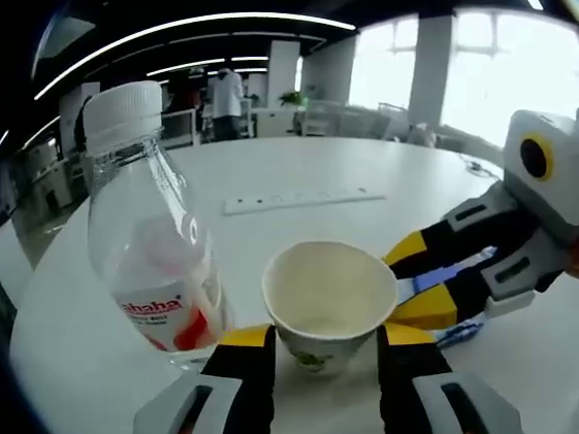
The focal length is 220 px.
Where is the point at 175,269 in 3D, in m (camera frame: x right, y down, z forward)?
(-0.041, 0.018, 0.070)

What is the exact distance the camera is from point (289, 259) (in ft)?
0.447

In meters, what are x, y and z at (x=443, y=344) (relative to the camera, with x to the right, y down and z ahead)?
(0.133, 0.113, 0.133)

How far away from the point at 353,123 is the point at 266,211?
1.267 meters

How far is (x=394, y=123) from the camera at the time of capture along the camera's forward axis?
187.0 cm

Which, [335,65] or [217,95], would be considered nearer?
[217,95]

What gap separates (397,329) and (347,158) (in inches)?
23.20

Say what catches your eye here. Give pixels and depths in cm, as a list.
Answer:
- white table (309,233): 28.5 cm

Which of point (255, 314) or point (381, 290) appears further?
point (255, 314)

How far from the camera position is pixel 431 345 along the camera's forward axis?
2.55 inches

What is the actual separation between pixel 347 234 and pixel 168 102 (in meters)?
2.768

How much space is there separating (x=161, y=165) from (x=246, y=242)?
0.205m

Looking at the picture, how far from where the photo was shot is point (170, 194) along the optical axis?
0.235 ft

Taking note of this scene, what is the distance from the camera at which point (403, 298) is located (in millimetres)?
174

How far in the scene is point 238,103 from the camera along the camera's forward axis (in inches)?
90.00

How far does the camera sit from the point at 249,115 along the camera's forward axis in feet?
8.235

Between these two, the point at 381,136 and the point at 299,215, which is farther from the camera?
the point at 381,136

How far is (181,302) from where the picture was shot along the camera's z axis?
0.073m
